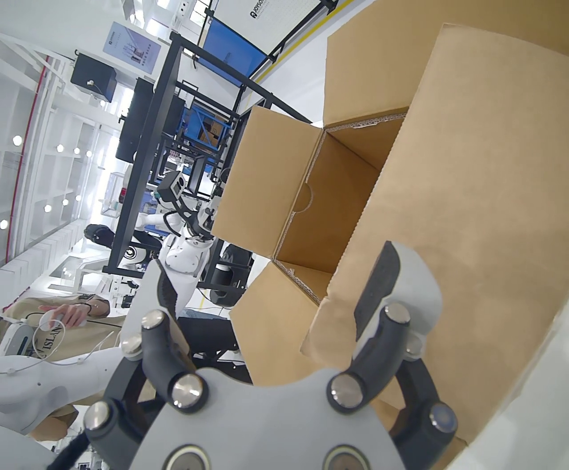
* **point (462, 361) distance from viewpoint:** 13.0 centimeters
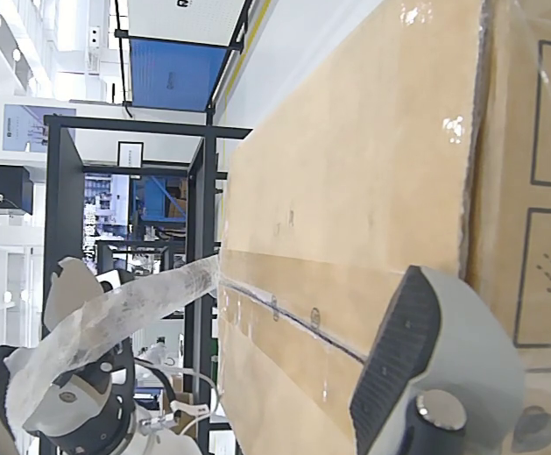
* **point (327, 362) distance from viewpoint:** 17.7 centimeters
